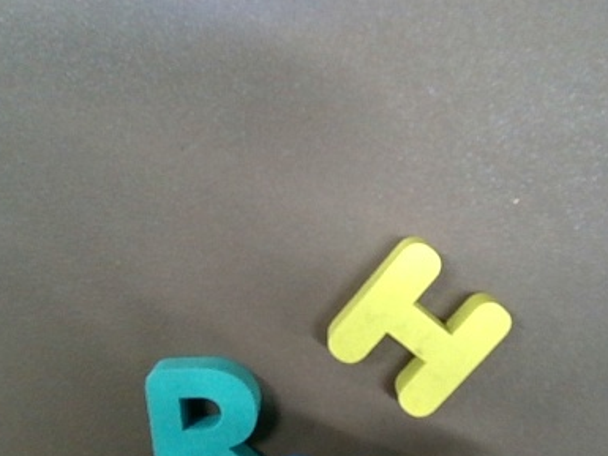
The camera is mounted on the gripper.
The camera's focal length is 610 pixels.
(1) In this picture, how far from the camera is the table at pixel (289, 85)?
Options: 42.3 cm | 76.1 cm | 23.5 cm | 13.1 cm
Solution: 13.1 cm
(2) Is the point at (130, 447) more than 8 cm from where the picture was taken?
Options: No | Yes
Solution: Yes
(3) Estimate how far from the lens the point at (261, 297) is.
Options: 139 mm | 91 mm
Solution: 139 mm
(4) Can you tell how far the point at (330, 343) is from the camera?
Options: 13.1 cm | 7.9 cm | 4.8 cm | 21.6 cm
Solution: 13.1 cm
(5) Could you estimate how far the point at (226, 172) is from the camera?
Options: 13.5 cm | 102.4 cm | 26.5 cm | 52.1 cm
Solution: 13.5 cm
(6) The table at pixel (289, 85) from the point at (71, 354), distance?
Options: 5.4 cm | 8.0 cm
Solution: 8.0 cm
